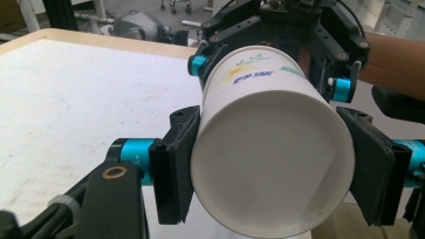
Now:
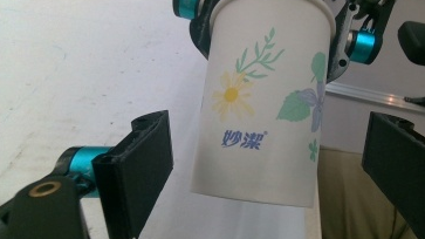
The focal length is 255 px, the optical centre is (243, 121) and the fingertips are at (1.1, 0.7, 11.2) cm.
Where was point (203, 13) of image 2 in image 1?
[210, 69]
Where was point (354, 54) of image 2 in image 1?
[336, 95]
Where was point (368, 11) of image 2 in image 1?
[341, 67]
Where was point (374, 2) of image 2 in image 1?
[344, 62]
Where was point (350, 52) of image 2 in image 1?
[332, 94]
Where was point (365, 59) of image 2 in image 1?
[346, 98]
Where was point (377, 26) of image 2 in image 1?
[351, 77]
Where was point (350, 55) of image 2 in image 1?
[333, 97]
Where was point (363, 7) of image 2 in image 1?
[337, 64]
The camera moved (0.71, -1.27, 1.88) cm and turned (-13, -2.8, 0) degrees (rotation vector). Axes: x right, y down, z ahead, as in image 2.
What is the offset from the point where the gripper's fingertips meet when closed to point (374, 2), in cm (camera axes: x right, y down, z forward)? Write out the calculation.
Same point in image 1: (344, 62)
Lens distortion: small
Without the rotation = (344, 62) rotated by (13, 2.8, 0) degrees = (368, -6)
Disparity in y = -6 − 2 = -8 px, too small to triangulate
Depth by eye ≈ 12.9 cm
Right of the camera = (x − centre x) × depth ÷ focal length = (374 − 243) × 12.9 ÷ 255 = 6.6 cm
Down from the camera = (y − centre y) × depth ÷ focal length = (2 − 121) × 12.9 ÷ 255 = -6.0 cm
Offset = (right, down, depth) − fingertips = (6.6, -6.0, 12.9) − (1.1, 0.7, 11.2) = (5.5, -6.7, 1.7) cm
Between the fingers? no
